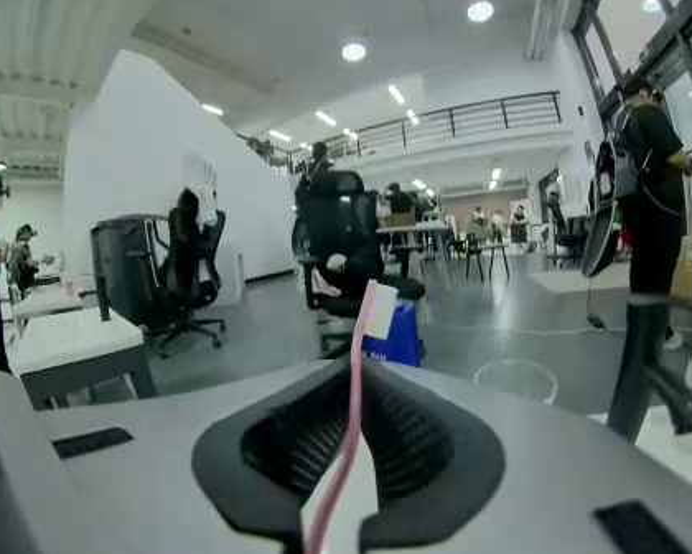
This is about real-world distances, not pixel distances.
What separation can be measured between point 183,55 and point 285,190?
15.414 feet

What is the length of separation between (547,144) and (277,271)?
6.71 metres

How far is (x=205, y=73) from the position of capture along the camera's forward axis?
5.23m

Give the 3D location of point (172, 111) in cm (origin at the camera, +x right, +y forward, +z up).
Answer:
(-251.3, 267.1, 224.3)

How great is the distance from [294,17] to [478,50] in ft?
14.85

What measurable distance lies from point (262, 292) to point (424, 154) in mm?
4939

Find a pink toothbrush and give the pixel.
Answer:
(355,396)

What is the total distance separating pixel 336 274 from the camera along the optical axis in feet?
4.14

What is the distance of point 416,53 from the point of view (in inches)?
189.42

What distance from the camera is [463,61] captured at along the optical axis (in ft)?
14.63

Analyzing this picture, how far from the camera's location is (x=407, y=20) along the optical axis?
3.96 meters

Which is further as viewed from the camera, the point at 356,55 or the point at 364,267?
the point at 356,55

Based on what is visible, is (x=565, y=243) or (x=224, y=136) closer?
(x=565, y=243)

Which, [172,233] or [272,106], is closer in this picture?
[172,233]

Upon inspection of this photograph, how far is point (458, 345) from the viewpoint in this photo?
4.933 feet

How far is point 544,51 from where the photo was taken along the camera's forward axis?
3.42 metres

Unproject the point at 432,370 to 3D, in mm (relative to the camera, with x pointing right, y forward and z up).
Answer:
(456, 1284, -508)

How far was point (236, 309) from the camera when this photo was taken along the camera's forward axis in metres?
2.88
